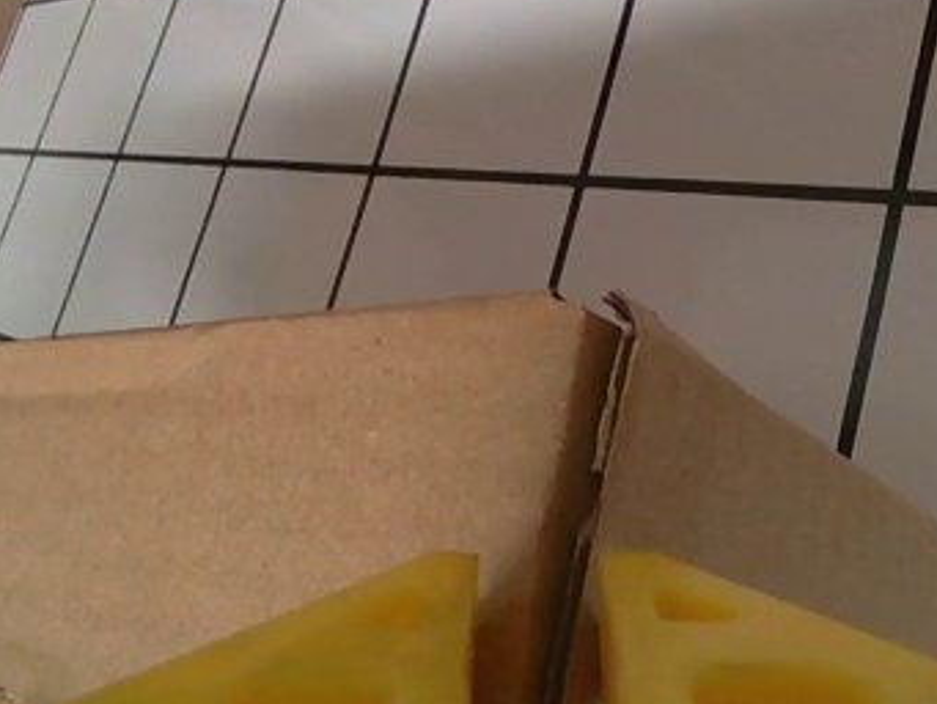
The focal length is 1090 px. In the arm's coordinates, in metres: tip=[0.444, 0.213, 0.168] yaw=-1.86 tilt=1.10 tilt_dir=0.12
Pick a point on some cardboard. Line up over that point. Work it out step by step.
Cardboard: pixel (12, 523)
Spot straight below the gripper: (545, 613)
Offset right in the picture ≈ -0.094 m
Offset up in the picture ≈ 0.021 m
Picture right, in the arm's axes = (cos(yaw), sin(yaw)) = (cos(-1.86), sin(-1.86)) = (-0.285, -0.958)
Picture up, in the arm's axes = (-sin(yaw), cos(yaw)) = (0.958, -0.285)
Move = offset right · picture right + offset up · picture up = -0.094 · (-0.285, -0.958) + 0.021 · (0.958, -0.285) = (0.047, 0.084) m
Target = tip + move = (0.444, 0.213) + (0.047, 0.084) = (0.491, 0.297) m
Length of the move = √(0.047² + 0.084²) = 0.096 m
Lined up before moving (within 0.02 m)? 0.096 ≥ 0.02, so no
